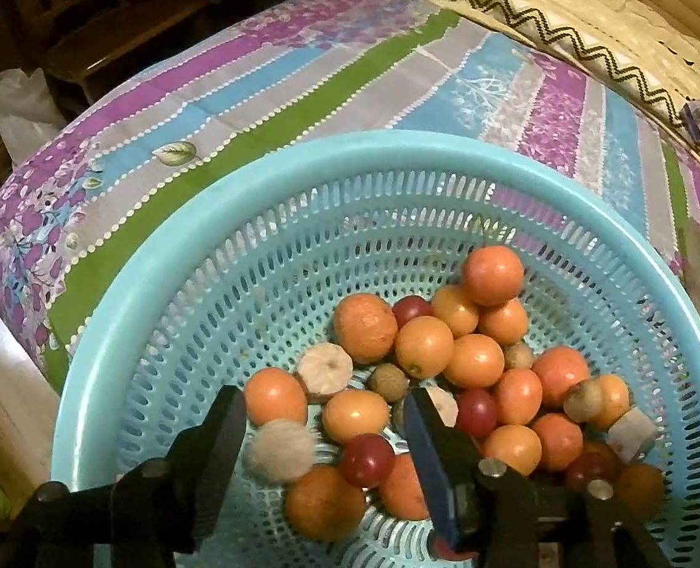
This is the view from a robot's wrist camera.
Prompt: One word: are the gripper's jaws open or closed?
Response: Open

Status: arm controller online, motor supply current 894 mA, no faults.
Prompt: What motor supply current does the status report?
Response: 894 mA

Prompt: How much more distant from the viewpoint is the turquoise perforated basket at column 206, row 222 than the spot at pixel column 164, row 565? Roughly is fine.
Response: 11 cm.

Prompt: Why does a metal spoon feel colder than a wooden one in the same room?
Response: Metal conducts heat away from your hand faster than wood does.

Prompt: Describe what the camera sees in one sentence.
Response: A gripper hangs over a light blue perforated plastic basket of small orange, red and tan round items, set on a striped floral cloth.

Prompt: how far away is the striped floral sheet at column 330, row 74 from the camera in this shot
Roughly is fine.
Response: 39 cm.

Prompt: quick check: the pale fuzzy fruit at column 281, row 450 or the spot at pixel column 569, row 344 closer to cam?
Response: The pale fuzzy fruit at column 281, row 450.

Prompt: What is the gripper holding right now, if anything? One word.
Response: Nothing

